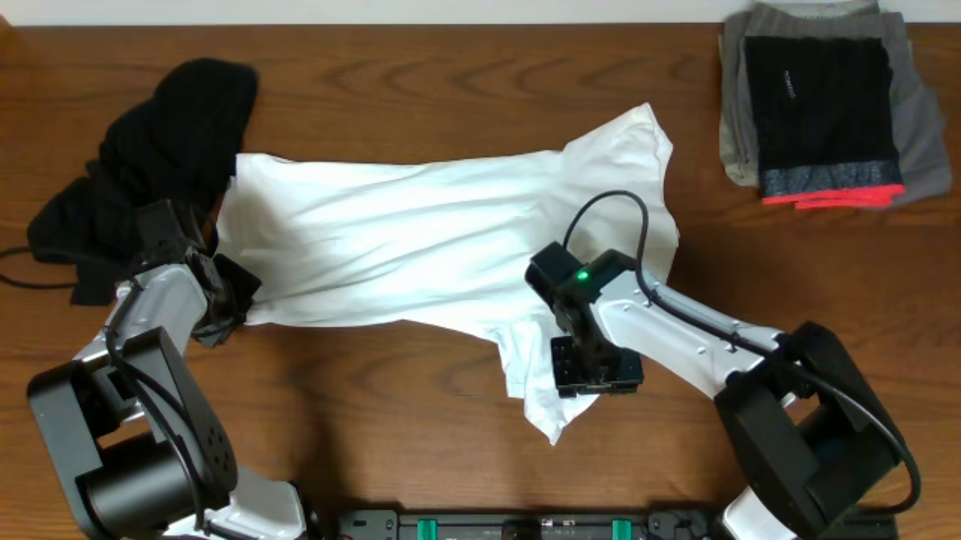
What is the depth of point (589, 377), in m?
0.780
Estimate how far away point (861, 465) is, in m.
0.459
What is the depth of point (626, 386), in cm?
80.0
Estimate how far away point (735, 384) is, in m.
0.463
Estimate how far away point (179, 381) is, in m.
0.465
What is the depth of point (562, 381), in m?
0.787
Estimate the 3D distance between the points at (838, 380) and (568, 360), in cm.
37.0
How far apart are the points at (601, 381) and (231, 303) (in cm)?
43.9
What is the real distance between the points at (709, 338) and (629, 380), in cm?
27.9
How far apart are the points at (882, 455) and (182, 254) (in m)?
0.612
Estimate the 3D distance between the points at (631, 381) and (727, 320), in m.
0.275
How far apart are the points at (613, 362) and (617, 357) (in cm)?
0.7
